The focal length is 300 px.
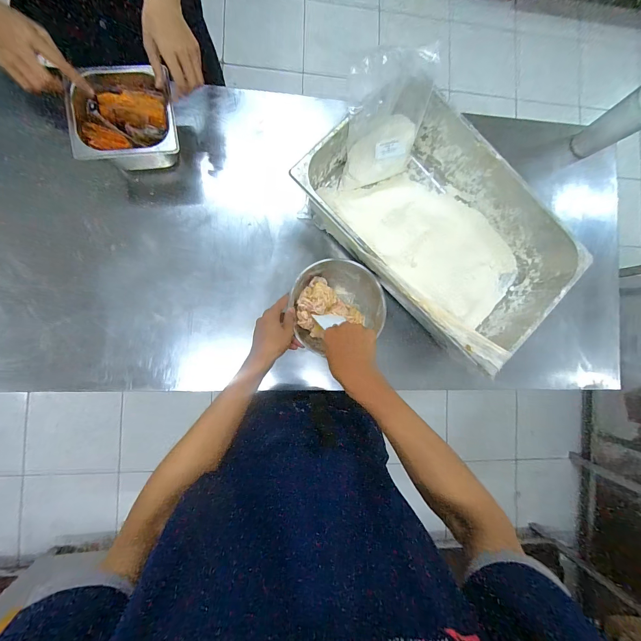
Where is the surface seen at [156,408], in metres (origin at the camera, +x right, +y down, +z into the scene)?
(-0.874, 0.469, 1.585)

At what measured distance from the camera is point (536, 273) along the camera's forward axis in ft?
2.228

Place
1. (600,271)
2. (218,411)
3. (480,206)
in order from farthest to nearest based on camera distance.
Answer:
(600,271), (480,206), (218,411)

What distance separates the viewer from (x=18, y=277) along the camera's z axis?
59.9 centimetres

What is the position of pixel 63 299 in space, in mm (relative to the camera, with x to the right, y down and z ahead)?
(-529, -43, 613)

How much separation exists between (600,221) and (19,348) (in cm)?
136.9

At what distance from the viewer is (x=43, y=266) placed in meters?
0.607

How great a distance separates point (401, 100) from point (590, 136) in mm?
537

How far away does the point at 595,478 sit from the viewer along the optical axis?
1.575 metres

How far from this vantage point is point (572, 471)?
164.8 cm

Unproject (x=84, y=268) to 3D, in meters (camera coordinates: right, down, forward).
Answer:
(-0.487, -0.107, 0.613)

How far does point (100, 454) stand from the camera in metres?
1.690

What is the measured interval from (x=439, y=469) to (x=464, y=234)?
1.762 ft

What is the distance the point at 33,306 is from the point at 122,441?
1232mm

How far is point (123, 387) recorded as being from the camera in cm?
60.9

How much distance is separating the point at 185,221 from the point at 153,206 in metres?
0.071

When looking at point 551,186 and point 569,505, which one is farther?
point 569,505

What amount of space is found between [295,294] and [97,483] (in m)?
1.933

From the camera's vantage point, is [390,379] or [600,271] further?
[600,271]

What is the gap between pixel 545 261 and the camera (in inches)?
25.92

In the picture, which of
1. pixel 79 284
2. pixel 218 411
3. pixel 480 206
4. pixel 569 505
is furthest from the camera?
pixel 569 505

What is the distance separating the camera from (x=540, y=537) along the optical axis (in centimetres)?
155.3
